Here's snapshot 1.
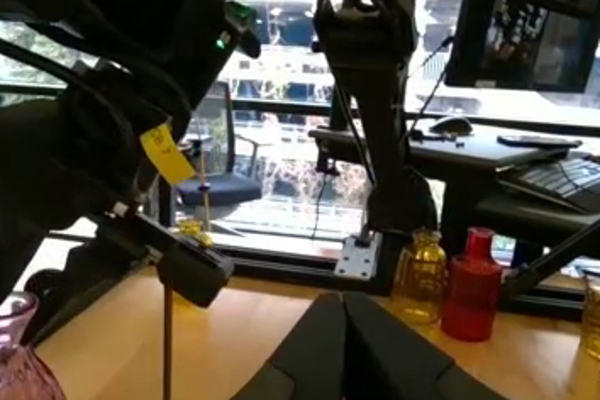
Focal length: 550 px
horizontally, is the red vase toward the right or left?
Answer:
right
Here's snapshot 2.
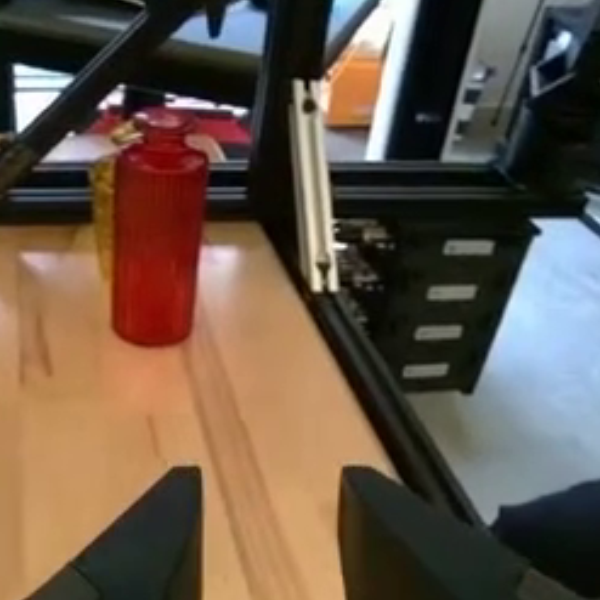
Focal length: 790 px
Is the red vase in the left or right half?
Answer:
left
